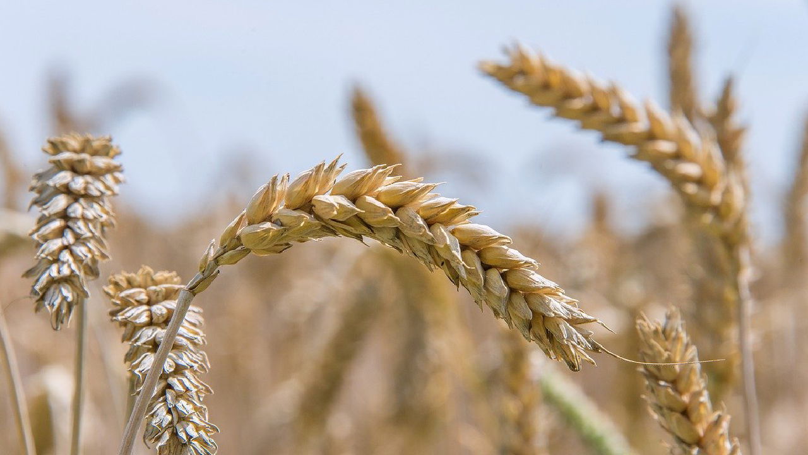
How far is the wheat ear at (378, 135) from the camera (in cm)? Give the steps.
Edges: (353, 87), (406, 175)
Real size ≈ 8.1 cm
Size in pixels = √((406 − 353)² + (175 − 87)²) = 103 px
Focal length ≈ 1990 px
Depth = focal length × real size ÷ size in pixels = 1990 × 8.1 ÷ 103 = 156.5 cm
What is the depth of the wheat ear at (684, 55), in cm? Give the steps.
Edges: (679, 3), (689, 120)
Real size ≈ 10.6 cm
Size in pixels = √((689 − 679)² + (120 − 3)²) = 117 px
Depth = focal length × real size ÷ size in pixels = 1990 × 10.6 ÷ 117 = 180.3 cm
